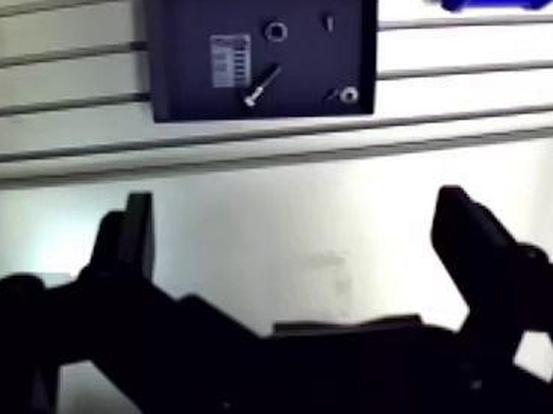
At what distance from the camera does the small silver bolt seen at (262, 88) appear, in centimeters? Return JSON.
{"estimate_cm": 54.3}
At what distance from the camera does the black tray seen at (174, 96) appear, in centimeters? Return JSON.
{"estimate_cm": 55.4}
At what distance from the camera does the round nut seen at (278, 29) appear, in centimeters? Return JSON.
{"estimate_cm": 52.9}
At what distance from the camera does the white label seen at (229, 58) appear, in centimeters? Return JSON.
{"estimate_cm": 54.1}
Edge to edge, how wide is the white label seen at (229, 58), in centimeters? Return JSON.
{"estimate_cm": 3.7}
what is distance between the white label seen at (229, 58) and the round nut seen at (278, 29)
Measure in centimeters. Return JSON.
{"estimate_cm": 5.3}
